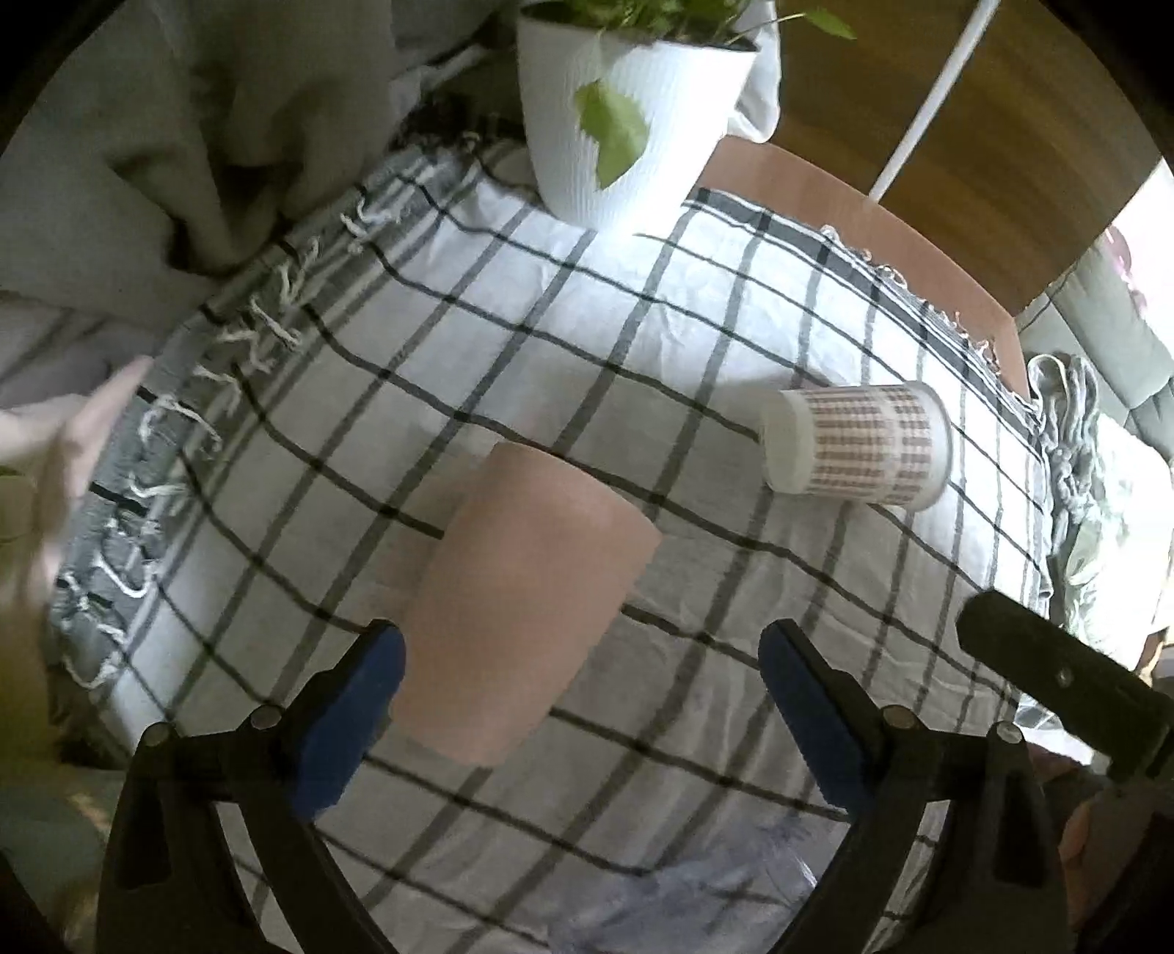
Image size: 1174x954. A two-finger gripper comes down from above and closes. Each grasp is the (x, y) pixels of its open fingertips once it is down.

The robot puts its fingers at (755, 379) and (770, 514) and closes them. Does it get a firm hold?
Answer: No

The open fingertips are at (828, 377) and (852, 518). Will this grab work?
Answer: Yes

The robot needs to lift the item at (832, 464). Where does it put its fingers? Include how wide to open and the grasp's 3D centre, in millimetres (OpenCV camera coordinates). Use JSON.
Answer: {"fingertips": [[839, 381], [870, 517]], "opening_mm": 77, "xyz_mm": [142, -28, 202]}

